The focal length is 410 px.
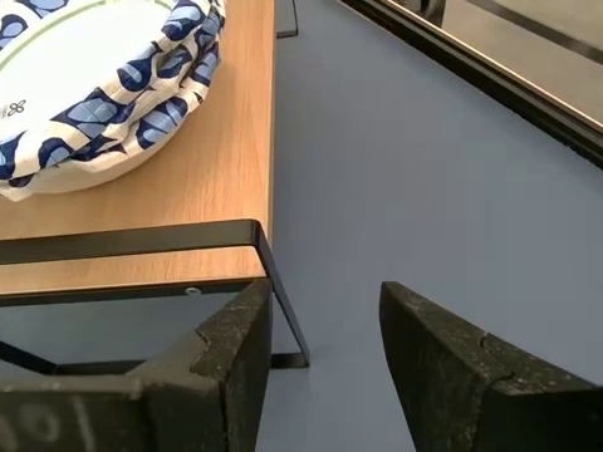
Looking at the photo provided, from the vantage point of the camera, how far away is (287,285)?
1.115 feet

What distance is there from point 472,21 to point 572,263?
1934 mm

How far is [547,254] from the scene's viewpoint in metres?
0.333

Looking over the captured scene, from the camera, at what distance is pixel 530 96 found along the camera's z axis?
1.333ft

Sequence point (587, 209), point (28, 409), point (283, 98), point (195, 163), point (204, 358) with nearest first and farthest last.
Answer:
1. point (28, 409)
2. point (204, 358)
3. point (195, 163)
4. point (587, 209)
5. point (283, 98)

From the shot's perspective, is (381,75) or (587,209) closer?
(587,209)

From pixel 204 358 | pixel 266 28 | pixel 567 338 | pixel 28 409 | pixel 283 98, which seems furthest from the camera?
pixel 283 98

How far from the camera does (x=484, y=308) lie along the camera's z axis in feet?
1.031

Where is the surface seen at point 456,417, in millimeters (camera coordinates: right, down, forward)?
(25, 31, 66)

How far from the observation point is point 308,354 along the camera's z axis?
0.296 meters

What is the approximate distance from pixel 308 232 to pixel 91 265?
20.9 cm

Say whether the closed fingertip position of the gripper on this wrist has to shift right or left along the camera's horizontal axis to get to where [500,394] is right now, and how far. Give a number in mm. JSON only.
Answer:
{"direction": "right", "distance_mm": 19}

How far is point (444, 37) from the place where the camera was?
467 mm

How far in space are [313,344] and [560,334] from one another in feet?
0.587

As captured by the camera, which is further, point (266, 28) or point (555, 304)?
point (555, 304)

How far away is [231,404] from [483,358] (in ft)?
0.132

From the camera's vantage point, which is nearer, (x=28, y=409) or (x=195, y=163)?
(x=28, y=409)

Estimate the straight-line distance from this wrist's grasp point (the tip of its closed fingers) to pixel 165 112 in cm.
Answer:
11.2

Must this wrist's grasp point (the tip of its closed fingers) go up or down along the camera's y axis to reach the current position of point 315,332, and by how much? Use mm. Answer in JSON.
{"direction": "down", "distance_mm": 62}

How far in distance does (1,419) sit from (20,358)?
1.040 feet

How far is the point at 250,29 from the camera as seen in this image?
0.256 metres

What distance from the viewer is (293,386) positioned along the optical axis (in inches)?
11.62

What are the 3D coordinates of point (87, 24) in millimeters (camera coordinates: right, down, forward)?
(-116, -110, 219)

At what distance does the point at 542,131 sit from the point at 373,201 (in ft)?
0.603

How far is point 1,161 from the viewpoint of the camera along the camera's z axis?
0.139 m

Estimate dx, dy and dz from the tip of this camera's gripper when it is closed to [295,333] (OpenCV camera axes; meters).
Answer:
(-0.011, 0.043, 0.130)

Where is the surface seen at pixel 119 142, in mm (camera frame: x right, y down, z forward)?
(-73, -33, 162)
